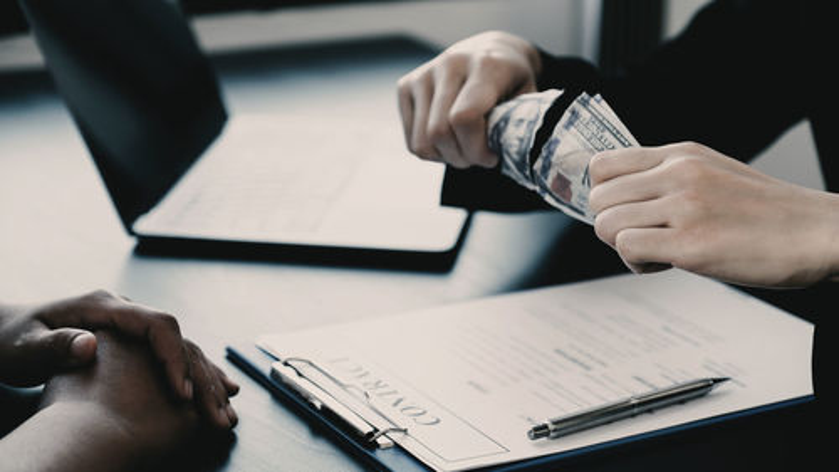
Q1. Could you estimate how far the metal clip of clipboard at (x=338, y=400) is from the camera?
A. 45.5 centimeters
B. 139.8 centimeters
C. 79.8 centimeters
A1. C

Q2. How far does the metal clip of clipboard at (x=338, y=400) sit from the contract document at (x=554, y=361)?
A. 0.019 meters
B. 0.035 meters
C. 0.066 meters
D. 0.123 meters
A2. D

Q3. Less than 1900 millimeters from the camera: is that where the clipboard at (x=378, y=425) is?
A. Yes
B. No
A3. A

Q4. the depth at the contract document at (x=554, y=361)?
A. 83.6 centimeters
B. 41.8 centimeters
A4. A

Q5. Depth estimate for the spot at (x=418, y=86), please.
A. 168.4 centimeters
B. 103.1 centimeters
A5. B

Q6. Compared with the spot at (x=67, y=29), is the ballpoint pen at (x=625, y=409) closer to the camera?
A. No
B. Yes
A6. B

